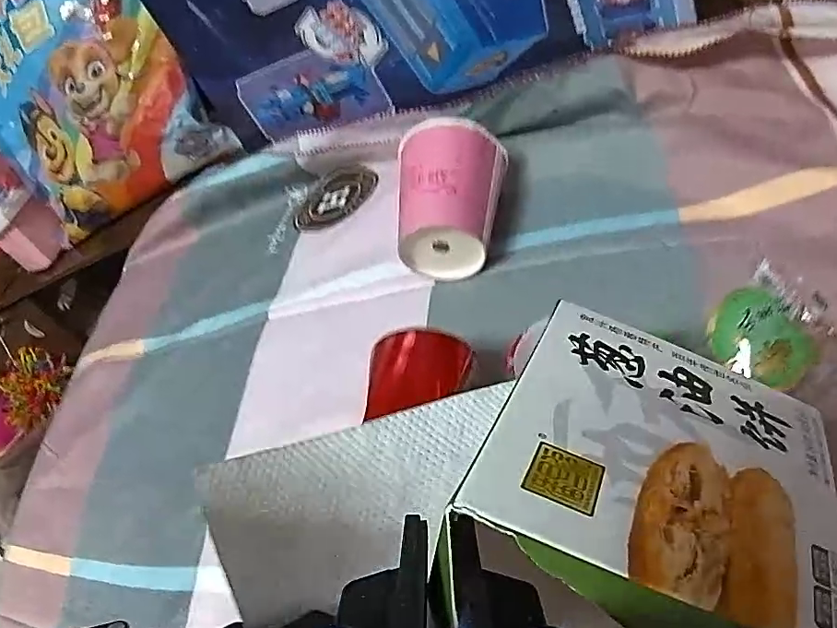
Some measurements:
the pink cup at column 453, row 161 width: 0.058 metres
